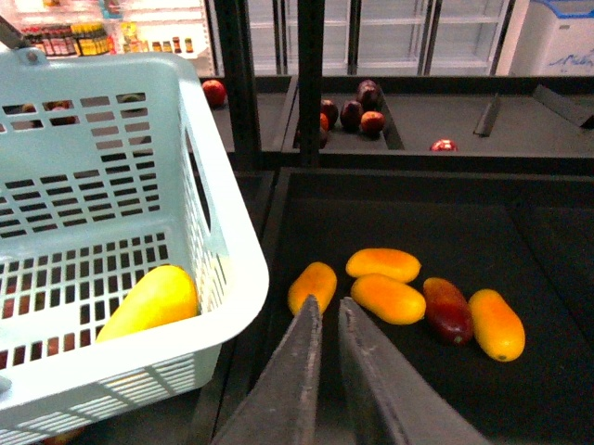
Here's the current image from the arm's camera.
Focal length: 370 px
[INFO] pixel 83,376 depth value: 15.0 centimetres
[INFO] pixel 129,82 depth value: 32.7 centimetres
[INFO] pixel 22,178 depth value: 35.0 centimetres
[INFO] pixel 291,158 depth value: 90.4 centimetres
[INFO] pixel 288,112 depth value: 122.0 centimetres
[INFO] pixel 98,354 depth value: 15.6 centimetres
